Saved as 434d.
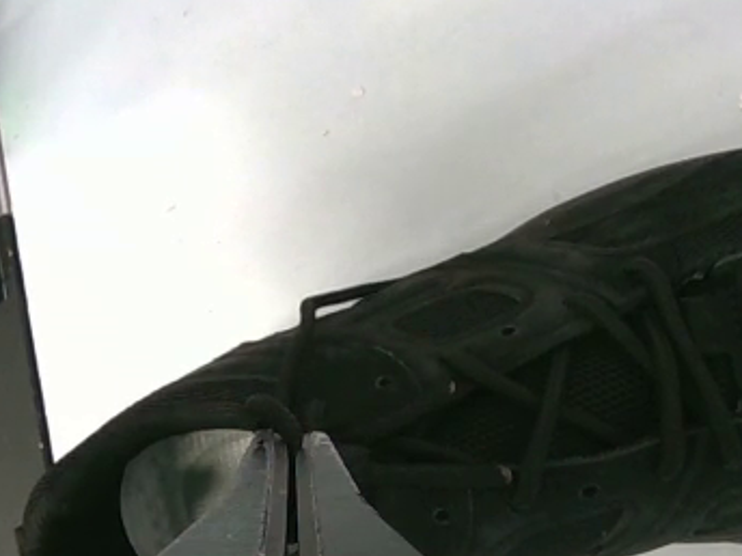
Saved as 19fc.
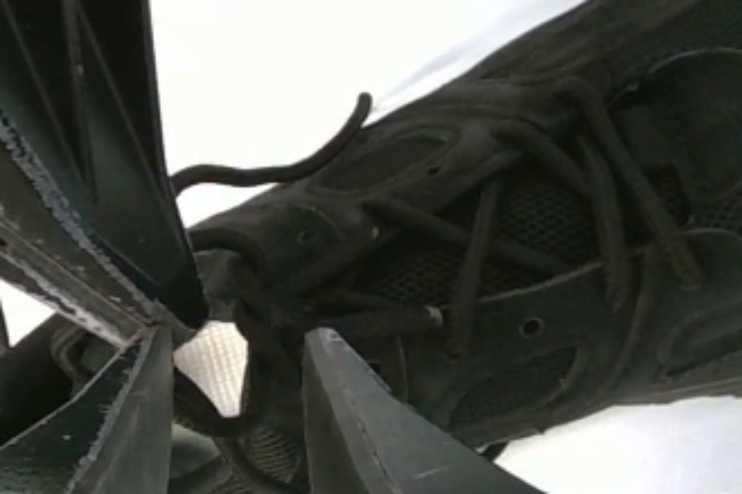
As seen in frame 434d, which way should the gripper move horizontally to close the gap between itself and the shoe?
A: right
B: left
A
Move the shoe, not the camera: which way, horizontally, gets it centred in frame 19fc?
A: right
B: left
B
